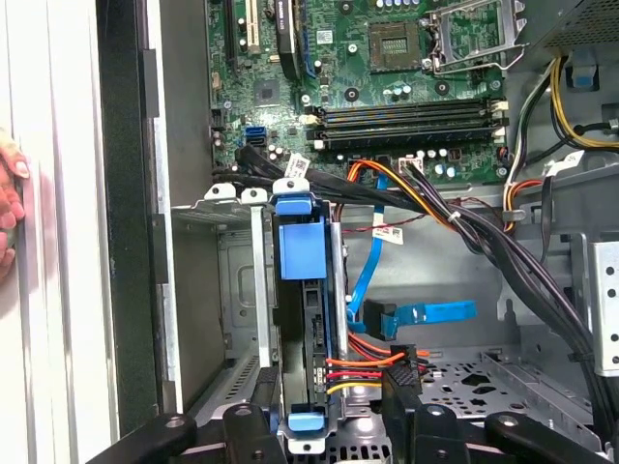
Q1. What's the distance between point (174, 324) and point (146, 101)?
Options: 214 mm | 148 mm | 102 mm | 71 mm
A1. 102 mm

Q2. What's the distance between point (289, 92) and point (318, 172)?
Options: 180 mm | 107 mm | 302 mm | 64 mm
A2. 107 mm

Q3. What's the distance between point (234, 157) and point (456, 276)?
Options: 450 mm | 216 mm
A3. 216 mm

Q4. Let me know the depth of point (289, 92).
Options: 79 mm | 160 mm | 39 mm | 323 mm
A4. 323 mm

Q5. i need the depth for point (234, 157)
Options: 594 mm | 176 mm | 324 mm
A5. 324 mm

